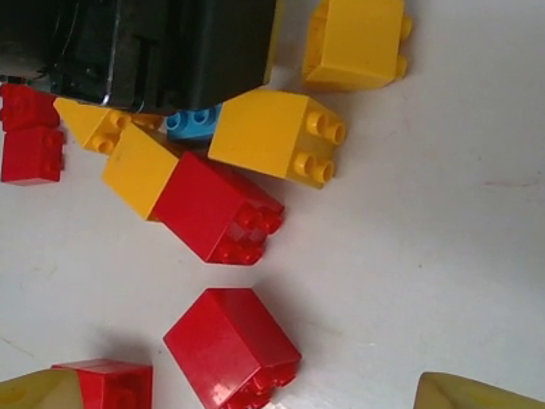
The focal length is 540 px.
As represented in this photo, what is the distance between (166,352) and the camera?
0.256 meters

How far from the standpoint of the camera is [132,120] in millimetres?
259

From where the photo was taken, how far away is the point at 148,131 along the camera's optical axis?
243 millimetres

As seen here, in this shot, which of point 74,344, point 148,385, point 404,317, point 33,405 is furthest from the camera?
point 74,344

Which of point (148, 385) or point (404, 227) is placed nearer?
point (404, 227)

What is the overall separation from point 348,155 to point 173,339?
103 mm

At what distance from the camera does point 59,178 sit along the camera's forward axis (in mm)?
312

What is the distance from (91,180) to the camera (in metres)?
0.299

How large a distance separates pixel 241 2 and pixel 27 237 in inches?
8.56

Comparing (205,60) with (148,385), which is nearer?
(205,60)

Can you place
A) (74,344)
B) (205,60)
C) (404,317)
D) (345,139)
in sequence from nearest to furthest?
1. (205,60)
2. (404,317)
3. (345,139)
4. (74,344)

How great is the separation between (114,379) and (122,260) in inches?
2.56

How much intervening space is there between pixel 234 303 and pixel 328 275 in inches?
1.56

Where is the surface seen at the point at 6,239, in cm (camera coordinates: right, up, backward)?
(-17.3, -2.3, -33.5)

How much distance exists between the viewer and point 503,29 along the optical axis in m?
0.196

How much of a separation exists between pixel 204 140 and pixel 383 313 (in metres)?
0.109

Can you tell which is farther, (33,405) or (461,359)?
(461,359)

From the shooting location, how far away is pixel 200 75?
18.1 cm

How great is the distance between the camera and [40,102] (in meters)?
0.311

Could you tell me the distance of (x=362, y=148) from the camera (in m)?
0.218

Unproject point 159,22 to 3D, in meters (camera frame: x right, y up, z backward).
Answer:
(-0.035, 0.057, -0.165)

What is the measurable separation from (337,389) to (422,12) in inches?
5.94

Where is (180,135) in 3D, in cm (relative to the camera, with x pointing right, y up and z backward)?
(-4.2, 3.2, -24.2)
